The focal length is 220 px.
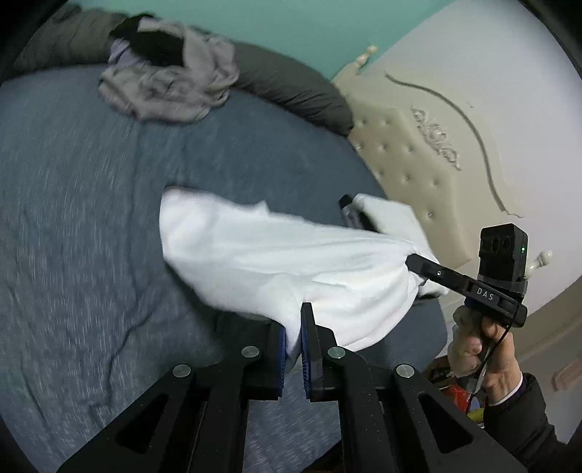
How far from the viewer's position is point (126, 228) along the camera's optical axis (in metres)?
0.287

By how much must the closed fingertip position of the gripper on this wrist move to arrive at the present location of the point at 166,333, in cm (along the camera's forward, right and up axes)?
(13.1, -18.1, -9.3)

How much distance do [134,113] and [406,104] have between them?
1.145 metres

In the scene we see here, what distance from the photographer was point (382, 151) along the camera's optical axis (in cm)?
99.1

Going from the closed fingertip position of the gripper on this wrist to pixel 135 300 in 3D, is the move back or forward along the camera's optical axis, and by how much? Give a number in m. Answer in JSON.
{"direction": "forward", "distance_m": 0.124}

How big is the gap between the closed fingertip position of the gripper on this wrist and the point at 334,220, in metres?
0.572

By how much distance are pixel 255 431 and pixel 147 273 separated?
0.958 feet

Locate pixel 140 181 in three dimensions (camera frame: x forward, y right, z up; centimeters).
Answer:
(34.3, -29.4, 12.0)

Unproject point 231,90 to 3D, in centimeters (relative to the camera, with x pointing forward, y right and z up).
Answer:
(73.1, -25.3, 63.4)

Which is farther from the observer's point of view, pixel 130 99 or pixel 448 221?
pixel 448 221

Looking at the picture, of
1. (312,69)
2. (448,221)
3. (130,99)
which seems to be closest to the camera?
(130,99)

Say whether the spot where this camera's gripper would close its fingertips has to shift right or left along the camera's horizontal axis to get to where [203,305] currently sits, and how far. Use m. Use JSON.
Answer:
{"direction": "left", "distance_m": 0.139}

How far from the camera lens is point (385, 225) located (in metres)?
0.580

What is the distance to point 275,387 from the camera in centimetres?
6.6

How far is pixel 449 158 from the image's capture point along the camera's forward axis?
2.443 ft

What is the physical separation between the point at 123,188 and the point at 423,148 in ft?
3.625

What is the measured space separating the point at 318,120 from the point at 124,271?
3.484 feet

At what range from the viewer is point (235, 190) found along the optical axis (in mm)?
496

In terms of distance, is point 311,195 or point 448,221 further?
point 448,221

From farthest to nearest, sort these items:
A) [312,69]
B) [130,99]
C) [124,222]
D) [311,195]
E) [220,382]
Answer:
[312,69]
[311,195]
[130,99]
[124,222]
[220,382]

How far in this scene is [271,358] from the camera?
8.0cm

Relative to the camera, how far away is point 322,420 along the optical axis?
30.7 cm

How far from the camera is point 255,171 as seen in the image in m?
0.574

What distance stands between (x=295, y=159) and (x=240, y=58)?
1.697 feet

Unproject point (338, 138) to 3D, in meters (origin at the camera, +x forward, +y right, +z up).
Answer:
(1.080, 0.246, 0.565)

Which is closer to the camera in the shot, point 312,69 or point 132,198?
point 132,198

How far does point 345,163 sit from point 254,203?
24.14 inches
